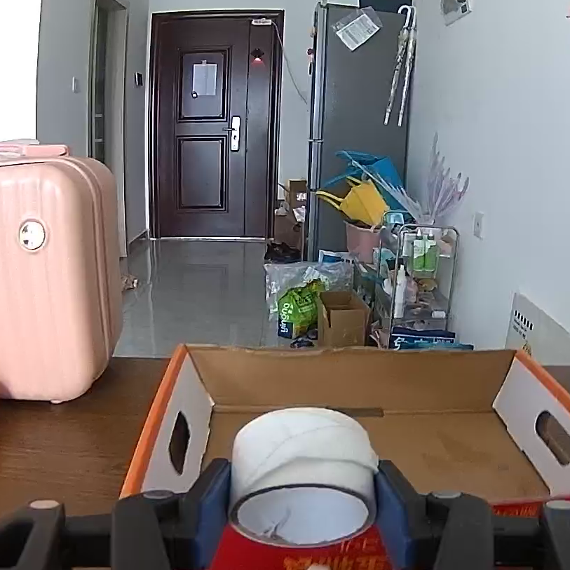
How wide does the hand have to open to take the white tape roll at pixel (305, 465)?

Approx. 3.7 centimeters.

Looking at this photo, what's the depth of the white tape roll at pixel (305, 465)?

Approx. 13.4 centimeters.

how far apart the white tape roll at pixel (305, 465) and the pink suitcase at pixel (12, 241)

Approx. 39.7 centimeters.

